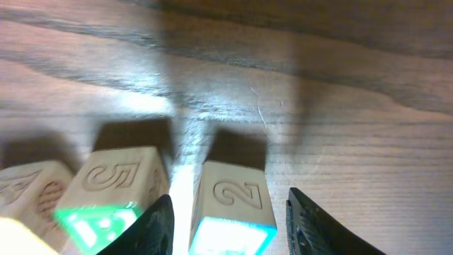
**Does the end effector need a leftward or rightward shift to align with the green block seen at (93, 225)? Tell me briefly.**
To reach the green block seen at (93, 225), the hand has to go left.

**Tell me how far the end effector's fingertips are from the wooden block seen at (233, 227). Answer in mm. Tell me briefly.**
From the fingertips, the distance to the wooden block seen at (233, 227) comes to 12 mm.

